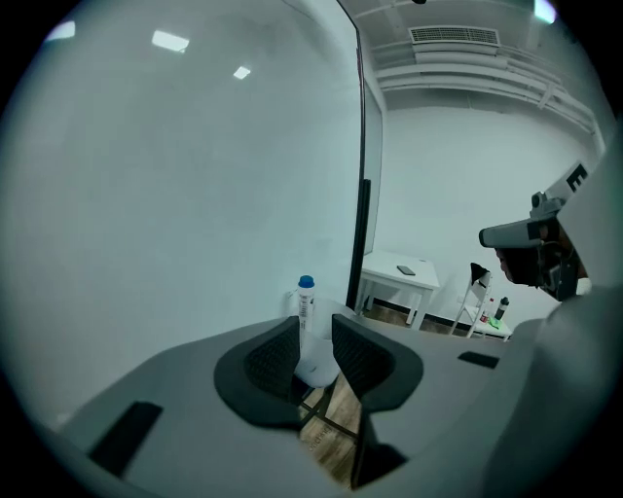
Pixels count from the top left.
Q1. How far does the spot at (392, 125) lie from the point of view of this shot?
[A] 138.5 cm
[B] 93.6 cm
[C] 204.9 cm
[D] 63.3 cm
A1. A

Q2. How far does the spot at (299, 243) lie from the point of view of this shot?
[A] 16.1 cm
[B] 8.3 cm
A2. A

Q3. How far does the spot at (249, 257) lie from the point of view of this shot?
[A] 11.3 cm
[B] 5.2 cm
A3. A

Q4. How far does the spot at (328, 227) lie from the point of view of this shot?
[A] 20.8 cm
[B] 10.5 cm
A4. A

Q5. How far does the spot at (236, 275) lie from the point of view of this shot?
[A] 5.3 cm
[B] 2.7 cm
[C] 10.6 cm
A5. C

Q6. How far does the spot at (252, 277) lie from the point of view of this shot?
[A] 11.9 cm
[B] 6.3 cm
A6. A

